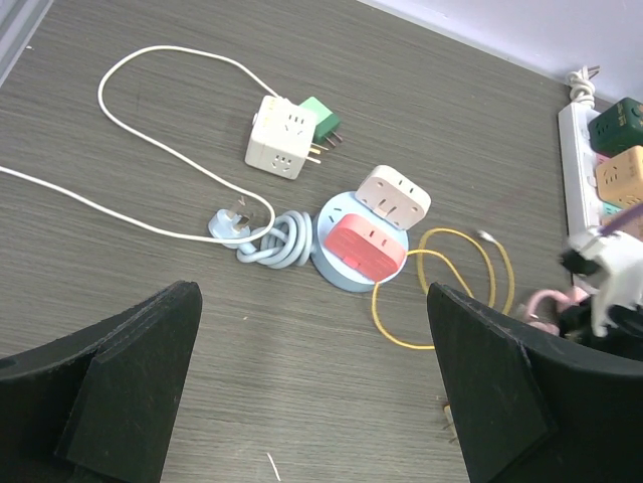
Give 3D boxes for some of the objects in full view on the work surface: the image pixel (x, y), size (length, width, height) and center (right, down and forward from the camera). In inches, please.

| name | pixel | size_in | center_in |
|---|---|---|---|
| white cable | [289, 242] | [2.4, 1.9, 2.1] | [-1.8, 0.0, 14.3] |

